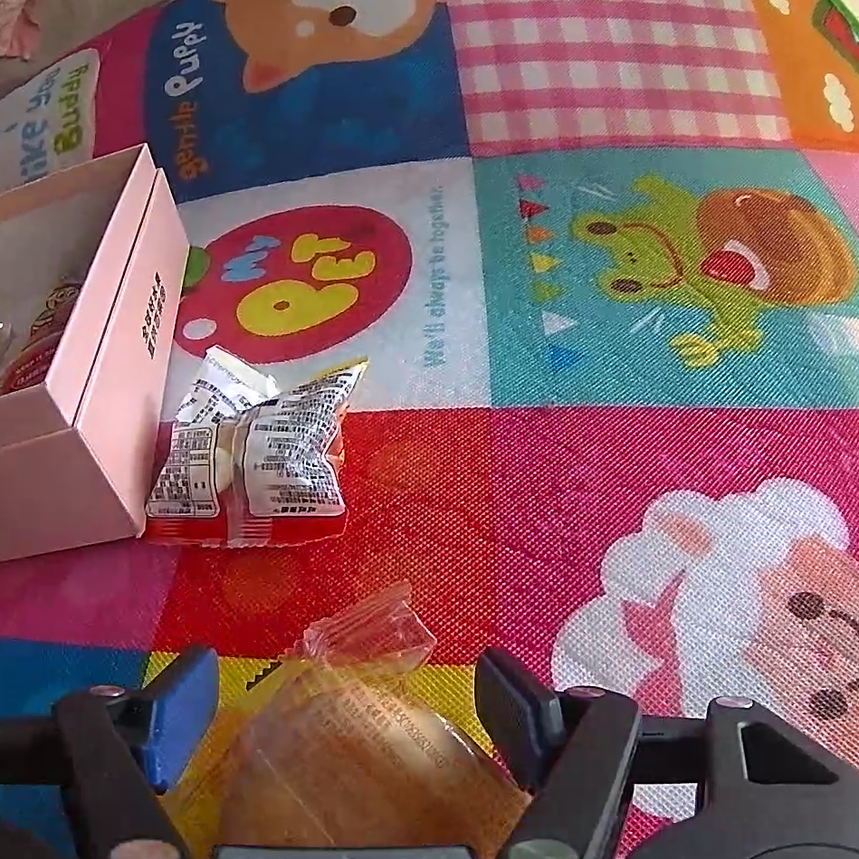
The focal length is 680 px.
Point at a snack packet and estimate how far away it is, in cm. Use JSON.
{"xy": [252, 478], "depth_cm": 20.6}
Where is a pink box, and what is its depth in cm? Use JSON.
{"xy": [36, 470], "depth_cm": 19.0}
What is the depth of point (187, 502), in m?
0.216
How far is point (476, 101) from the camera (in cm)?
32.9
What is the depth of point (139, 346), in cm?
24.1
